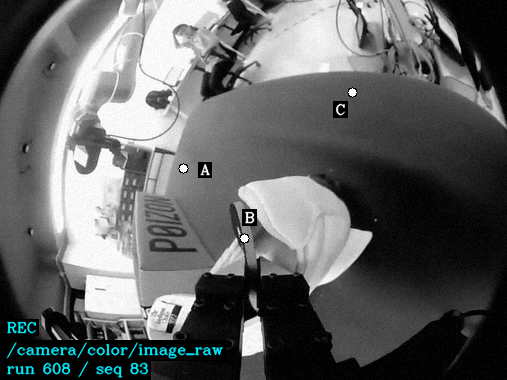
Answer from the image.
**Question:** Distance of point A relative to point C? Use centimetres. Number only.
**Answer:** 57.4

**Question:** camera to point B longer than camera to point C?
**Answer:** No

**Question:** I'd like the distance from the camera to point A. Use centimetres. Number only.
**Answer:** 58.0

